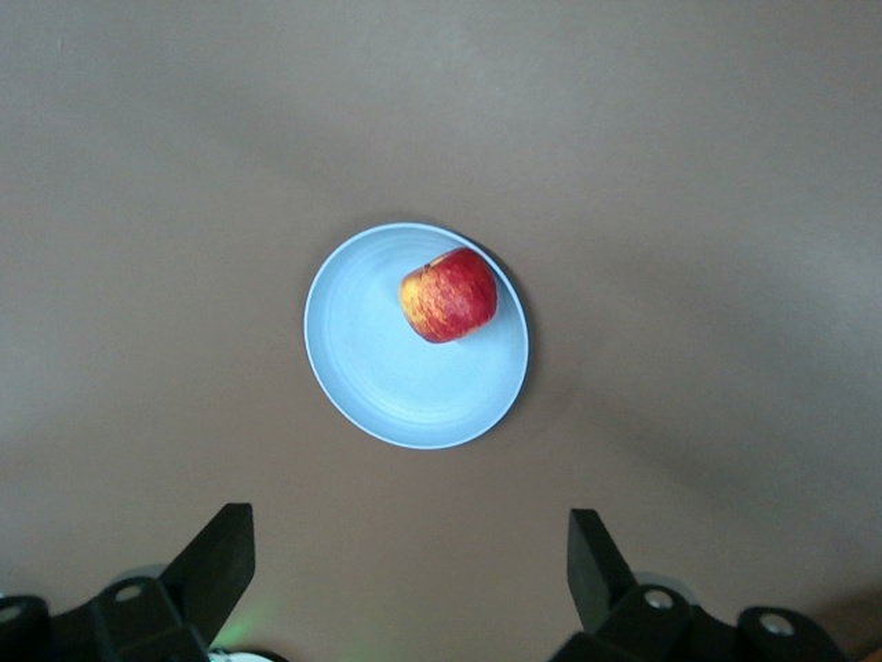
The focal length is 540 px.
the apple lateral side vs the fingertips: right
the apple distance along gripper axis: 22.4 cm
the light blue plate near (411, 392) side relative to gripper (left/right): left
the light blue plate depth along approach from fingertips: 32.3 cm
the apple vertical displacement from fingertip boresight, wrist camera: up: 7.2 cm
